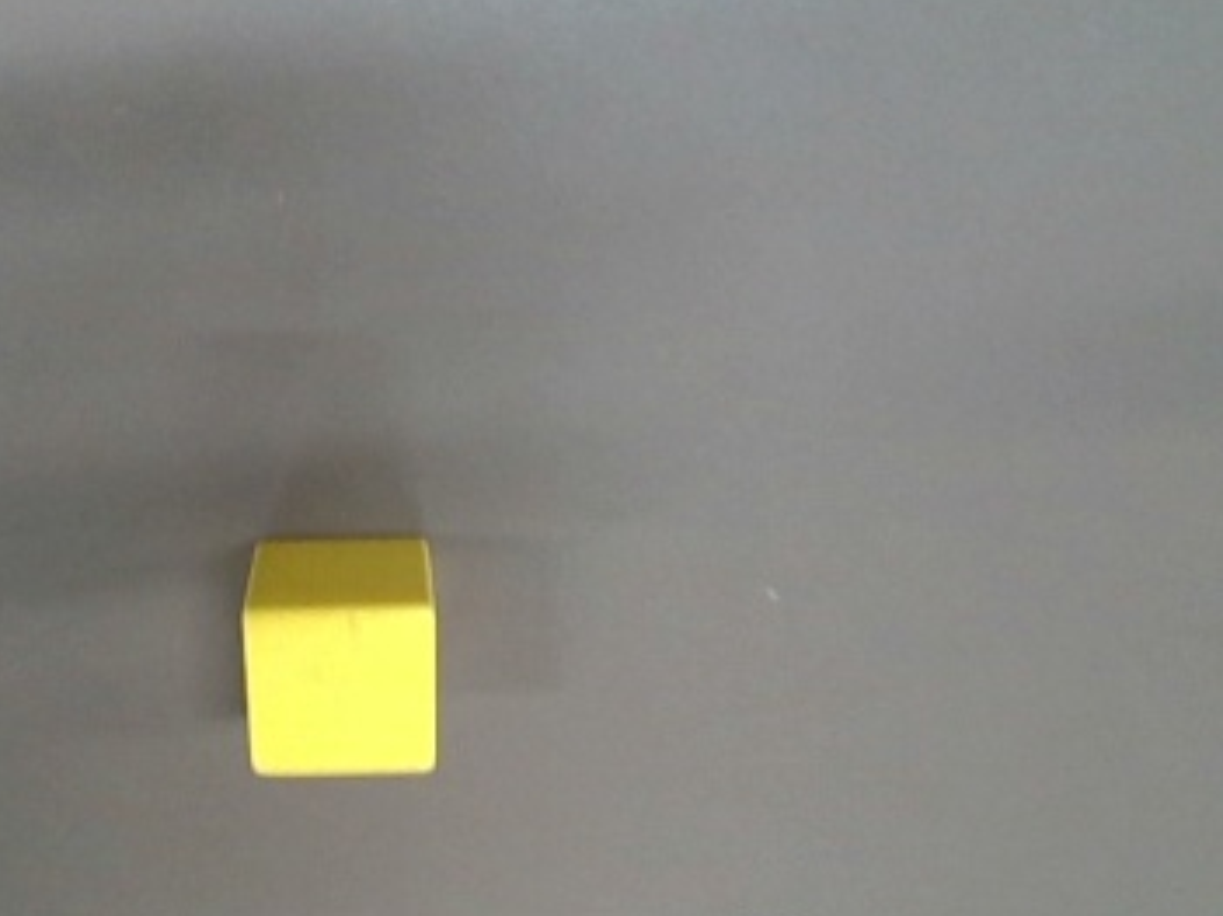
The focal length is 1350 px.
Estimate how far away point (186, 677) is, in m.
0.399
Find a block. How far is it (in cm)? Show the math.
Pixel: (339, 653)
Edge pixels: (339, 538), (339, 774)
Apparent size = 774 - 538 = 236 px
True size ≈ 6.5 cm
Depth = focal length * true size / apparent size = 1350 * 6.5 / 236 = 37.2 cm
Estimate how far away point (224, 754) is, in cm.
40.8
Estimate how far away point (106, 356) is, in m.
0.366
